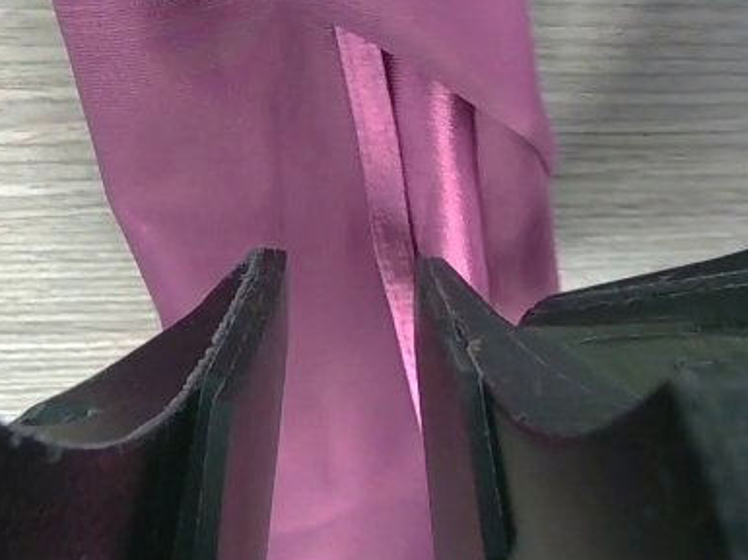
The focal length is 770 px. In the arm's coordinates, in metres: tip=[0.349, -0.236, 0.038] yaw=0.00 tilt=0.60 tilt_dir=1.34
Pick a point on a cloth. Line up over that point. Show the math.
Cloth: at (296, 32)
Where the gripper would land: (340, 253)
Offset right in the picture ≈ -0.009 m
Offset up in the picture ≈ 0.047 m
Picture right, in the arm's axes = (cos(yaw), sin(yaw)) = (cos(0.00), sin(0.00)) = (1.000, 0.000)
Picture up, in the arm's axes = (-sin(yaw), cos(yaw)) = (0.000, 1.000)
Move = offset right · picture right + offset up · picture up = -0.009 · (1.000, 0.000) + 0.047 · (0.000, 1.000) = (-0.009, 0.047) m
New position = tip + move = (0.349, -0.236) + (-0.009, 0.047) = (0.340, -0.189) m
Distance to move = √((-0.009)² + 0.047²) = 0.048 m
Lined up before moving (within 0.02 m)? 0.048 ≥ 0.02, so no
